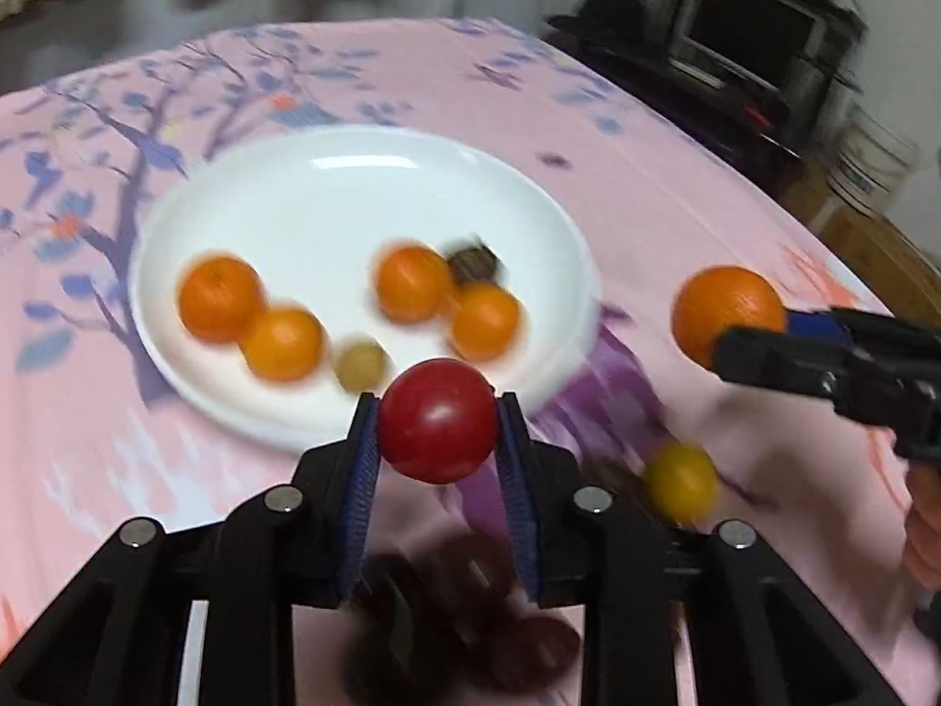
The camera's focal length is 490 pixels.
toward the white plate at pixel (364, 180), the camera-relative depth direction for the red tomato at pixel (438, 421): farther
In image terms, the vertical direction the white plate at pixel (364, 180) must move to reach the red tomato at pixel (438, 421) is down.
